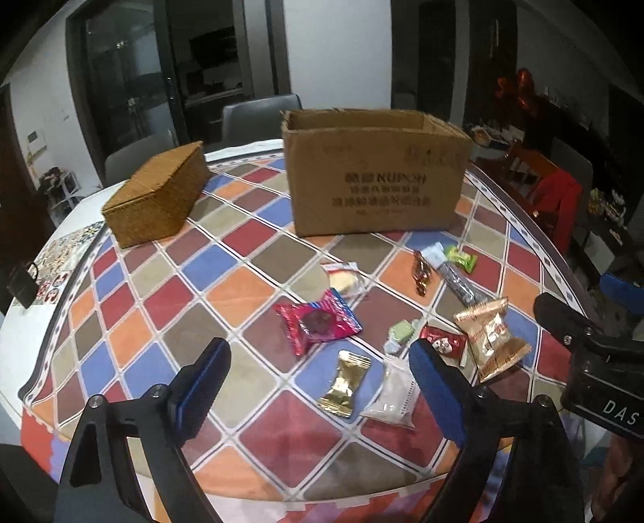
In camera coordinates, the open cardboard box at pixel (374, 177) has a depth of 27.3 cm.
The gold candy at pixel (346, 382) sits 20.1 cm from the camera.
The estimated depth of the white packet at pixel (395, 396) from the camera is 17.4 cm.
From the lens, the woven lidded basket at pixel (157, 195) is about 32.0 cm away.
The distance between the lens and the tan bag at pixel (491, 338) is 19.2 cm.
Measured from the camera, the pink packet at pixel (318, 322) is 22.9 cm away.
The distance from the white packet at pixel (395, 396) to the open cardboard box at pixel (374, 177) is 23.4 cm.
